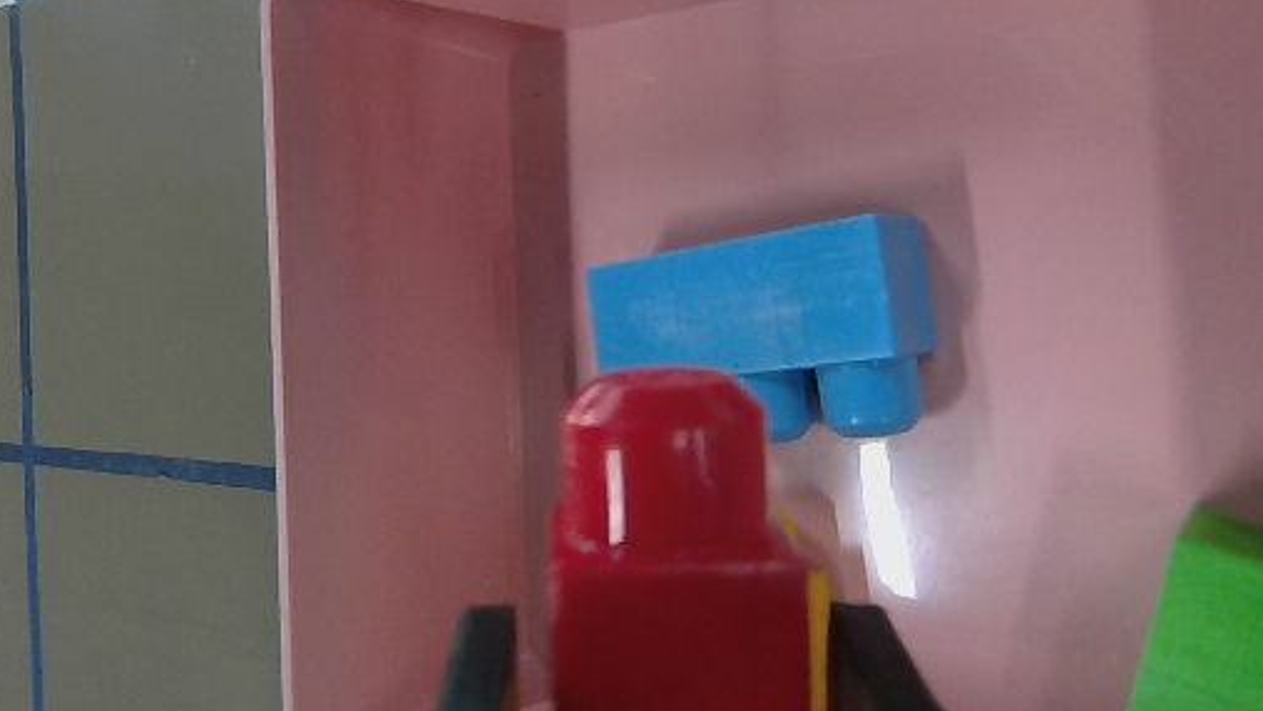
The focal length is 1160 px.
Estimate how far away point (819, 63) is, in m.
0.344
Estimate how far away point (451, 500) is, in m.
0.378
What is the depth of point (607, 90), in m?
0.387
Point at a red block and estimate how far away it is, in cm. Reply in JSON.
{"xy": [670, 577], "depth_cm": 13.8}
